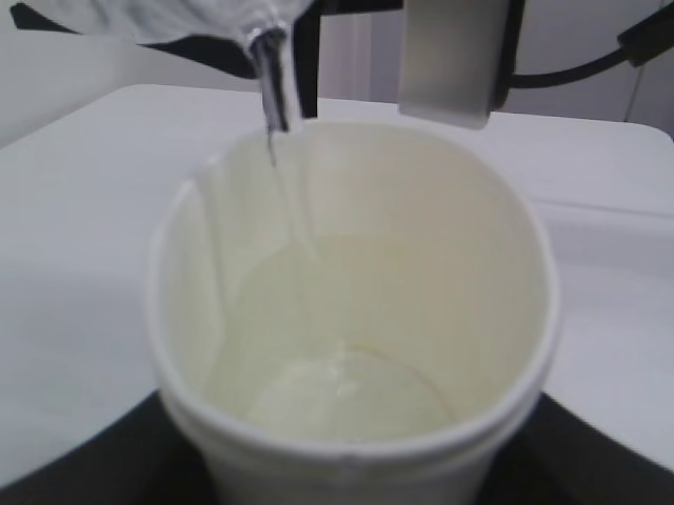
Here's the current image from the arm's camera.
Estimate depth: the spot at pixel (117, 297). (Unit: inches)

11.5 inches

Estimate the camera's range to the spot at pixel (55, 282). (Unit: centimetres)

30.3 centimetres

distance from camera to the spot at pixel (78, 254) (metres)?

0.327 metres

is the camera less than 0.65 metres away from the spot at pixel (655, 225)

yes

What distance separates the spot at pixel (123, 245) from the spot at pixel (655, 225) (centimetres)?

35.2 centimetres

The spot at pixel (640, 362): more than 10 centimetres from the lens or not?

yes

